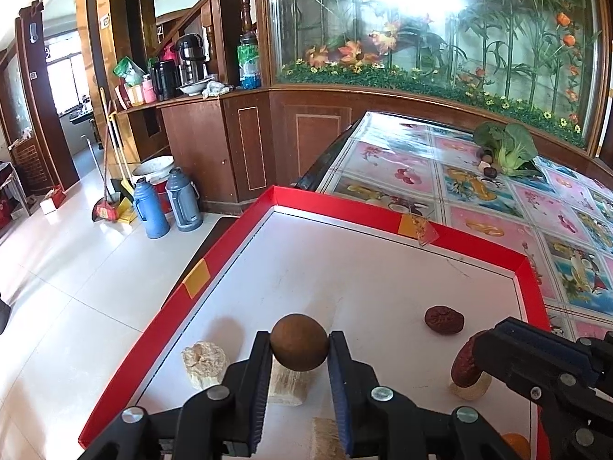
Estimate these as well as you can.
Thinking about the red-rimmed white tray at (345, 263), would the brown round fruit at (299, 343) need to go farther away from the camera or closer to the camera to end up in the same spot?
farther
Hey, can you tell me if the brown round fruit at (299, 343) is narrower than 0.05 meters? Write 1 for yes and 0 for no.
1
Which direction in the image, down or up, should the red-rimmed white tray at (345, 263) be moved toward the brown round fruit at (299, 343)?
down
